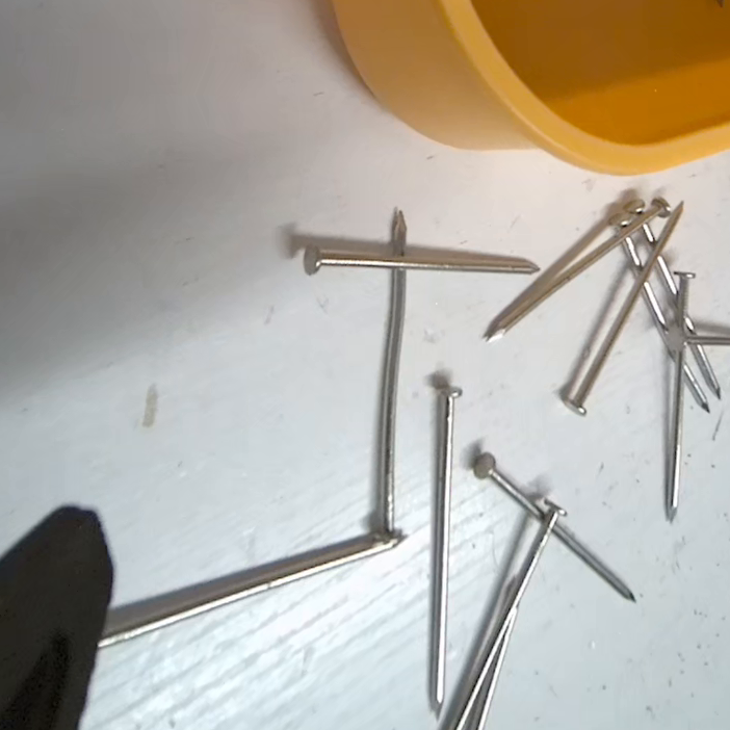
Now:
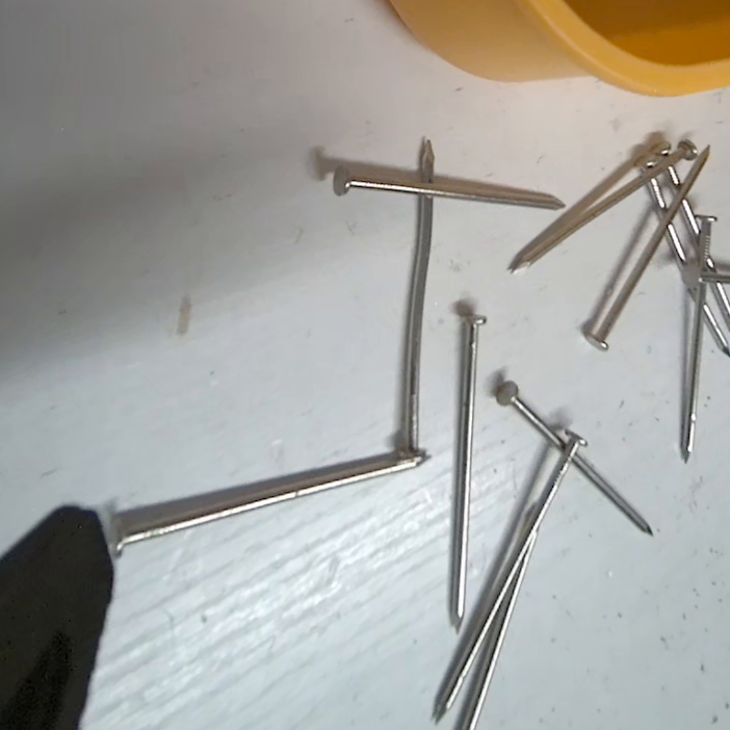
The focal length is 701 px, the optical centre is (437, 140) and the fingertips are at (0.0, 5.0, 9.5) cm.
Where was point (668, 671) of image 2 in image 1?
out of view
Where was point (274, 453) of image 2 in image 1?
[244, 544]
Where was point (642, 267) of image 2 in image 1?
[618, 328]
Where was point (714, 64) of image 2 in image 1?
[678, 142]
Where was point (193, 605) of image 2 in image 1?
[161, 710]
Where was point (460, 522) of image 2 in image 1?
[438, 601]
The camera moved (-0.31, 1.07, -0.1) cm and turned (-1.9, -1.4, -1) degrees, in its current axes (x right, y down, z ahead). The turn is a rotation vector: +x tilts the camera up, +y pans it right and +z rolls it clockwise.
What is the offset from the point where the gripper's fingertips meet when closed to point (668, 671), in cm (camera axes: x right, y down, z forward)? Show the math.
Match in image 1: out of view, so can't triangulate
Depth ≈ 21.8 cm
Right of the camera ≈ 7.2 cm
Down from the camera ≈ 15.5 cm
Offset = (right, down, depth) - fingertips = (7.2, 15.5, 21.8) - (0.0, 5.0, 9.5) = (7.2, 10.5, 12.3) cm
If I closed now, would that point be between the fingertips? no
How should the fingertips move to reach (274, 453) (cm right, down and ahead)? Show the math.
Match in image 1: (244, 544)
Lens distortion: small, but non-square pixels can throw off triangulation
Depth ≈ 16.0 cm
Right of the camera ≈ -3.7 cm
Down from the camera ≈ 6.7 cm
Offset = (right, down, depth) - fingertips = (-3.7, 6.7, 16.0) - (0.0, 5.0, 9.5) = (-3.7, 1.7, 6.5) cm
If I closed now, would that point be between the fingertips? no
